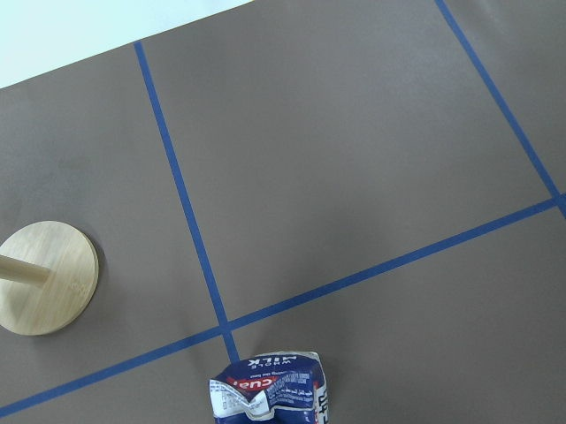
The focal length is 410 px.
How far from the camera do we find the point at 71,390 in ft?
1.419

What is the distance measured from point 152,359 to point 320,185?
26.6 centimetres

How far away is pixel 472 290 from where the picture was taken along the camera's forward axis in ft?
1.442

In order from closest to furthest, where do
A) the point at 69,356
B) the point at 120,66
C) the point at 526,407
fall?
the point at 526,407 → the point at 69,356 → the point at 120,66

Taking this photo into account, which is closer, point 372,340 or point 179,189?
point 372,340

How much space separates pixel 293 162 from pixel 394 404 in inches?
11.14

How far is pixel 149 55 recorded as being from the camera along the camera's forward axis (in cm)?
54.8

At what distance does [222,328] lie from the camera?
0.442 meters

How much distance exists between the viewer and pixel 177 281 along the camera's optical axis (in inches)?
18.09

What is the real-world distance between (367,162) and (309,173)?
69 mm

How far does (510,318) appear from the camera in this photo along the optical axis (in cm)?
42.9

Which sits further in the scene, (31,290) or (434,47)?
(434,47)

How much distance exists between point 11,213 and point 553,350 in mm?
625

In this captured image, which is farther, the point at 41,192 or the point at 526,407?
the point at 41,192

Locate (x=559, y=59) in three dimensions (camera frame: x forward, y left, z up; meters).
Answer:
(0.512, -0.346, 0.194)

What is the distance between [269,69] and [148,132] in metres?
0.174

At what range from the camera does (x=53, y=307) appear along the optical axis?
44.5cm

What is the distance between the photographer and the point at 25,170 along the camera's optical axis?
51.0 cm

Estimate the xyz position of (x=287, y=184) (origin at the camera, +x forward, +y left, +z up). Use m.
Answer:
(0.485, -0.005, 0.036)

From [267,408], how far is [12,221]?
1.361 feet

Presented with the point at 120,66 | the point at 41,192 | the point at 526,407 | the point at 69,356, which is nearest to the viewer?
the point at 526,407

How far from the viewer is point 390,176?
481 millimetres

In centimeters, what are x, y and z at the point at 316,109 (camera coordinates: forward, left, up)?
(51.1, -4.1, 13.1)
